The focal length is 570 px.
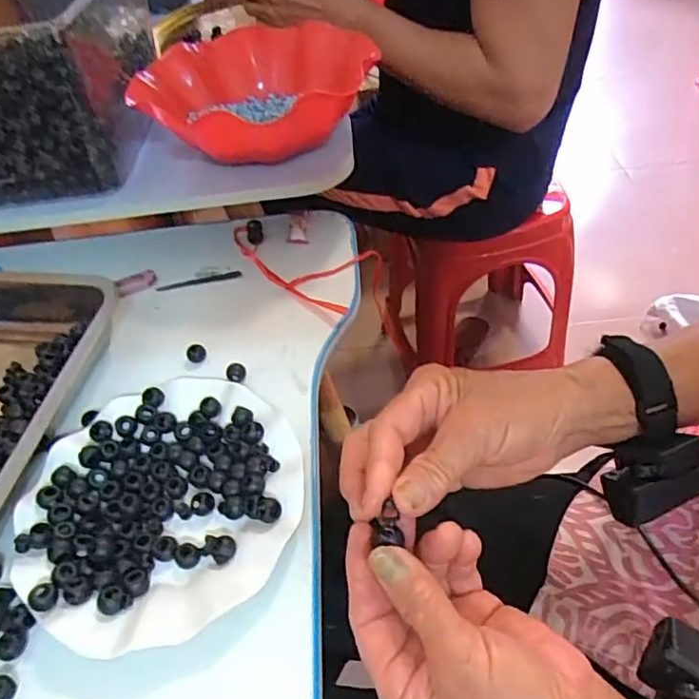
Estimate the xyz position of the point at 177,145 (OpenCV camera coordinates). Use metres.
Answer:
(-0.167, -0.198, 0.575)

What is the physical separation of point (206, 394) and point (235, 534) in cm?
11.2

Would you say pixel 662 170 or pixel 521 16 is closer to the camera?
pixel 521 16

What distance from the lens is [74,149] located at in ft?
1.68

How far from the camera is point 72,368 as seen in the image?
0.43 metres

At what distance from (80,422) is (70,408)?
13 millimetres

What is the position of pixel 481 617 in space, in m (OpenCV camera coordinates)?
(0.067, 0.136, 0.285)

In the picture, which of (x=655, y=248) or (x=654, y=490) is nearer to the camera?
(x=654, y=490)

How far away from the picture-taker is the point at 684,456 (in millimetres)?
312

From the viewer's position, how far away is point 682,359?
0.33m

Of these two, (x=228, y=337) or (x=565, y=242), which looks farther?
(x=565, y=242)

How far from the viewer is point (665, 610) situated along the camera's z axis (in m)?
0.35

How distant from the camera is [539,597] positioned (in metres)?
0.41

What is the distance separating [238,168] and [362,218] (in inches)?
14.10

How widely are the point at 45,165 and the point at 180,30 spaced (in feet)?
1.42

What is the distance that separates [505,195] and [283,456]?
21.57 inches

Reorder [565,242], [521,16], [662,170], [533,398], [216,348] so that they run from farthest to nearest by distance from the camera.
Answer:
[662,170]
[565,242]
[521,16]
[216,348]
[533,398]

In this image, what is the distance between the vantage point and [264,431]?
0.41 metres

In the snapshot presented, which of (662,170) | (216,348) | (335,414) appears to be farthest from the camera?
(662,170)

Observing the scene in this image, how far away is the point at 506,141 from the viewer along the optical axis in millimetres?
717

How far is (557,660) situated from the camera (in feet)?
0.82

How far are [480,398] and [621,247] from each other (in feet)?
5.90

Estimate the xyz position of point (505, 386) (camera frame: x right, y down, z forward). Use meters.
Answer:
(0.084, 0.020, 0.303)
